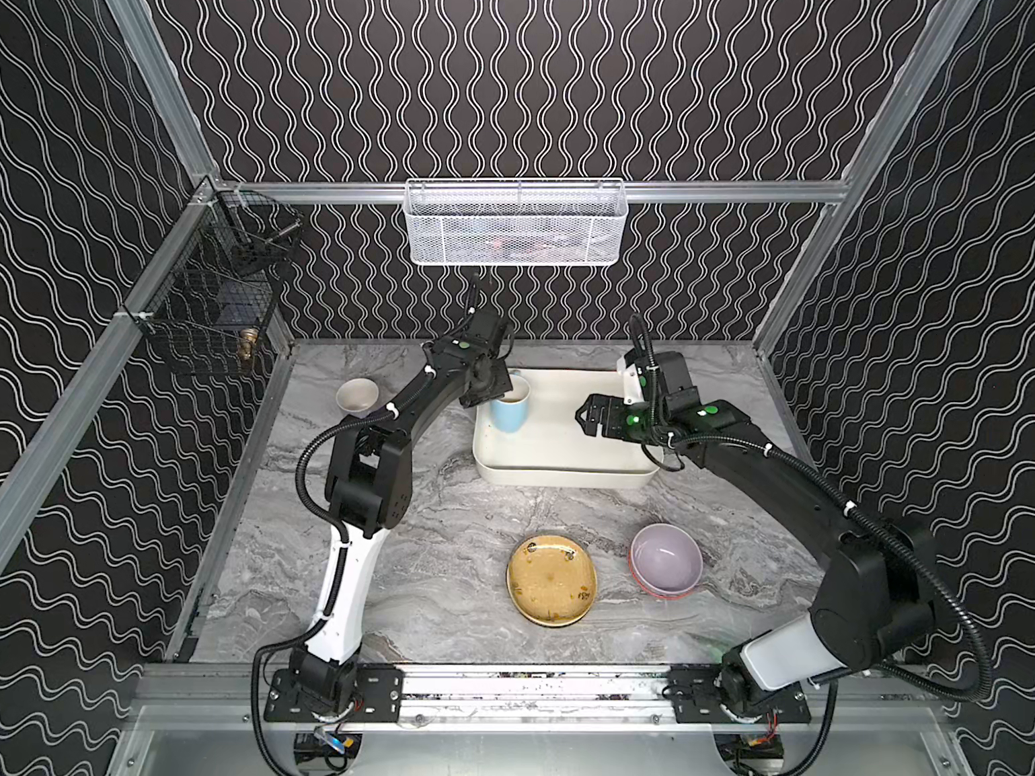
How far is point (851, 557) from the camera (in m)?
0.435
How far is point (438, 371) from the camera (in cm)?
70.2
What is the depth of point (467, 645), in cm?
80.7
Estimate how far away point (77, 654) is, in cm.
65.4
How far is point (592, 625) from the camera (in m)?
0.825
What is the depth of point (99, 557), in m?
0.697
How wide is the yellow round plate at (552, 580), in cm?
15.2
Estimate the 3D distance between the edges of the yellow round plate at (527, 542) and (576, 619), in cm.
14.5
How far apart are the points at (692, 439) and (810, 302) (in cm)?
70.2
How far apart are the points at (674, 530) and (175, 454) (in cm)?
85.6
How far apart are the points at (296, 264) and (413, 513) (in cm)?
60.7
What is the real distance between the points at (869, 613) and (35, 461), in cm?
85.7
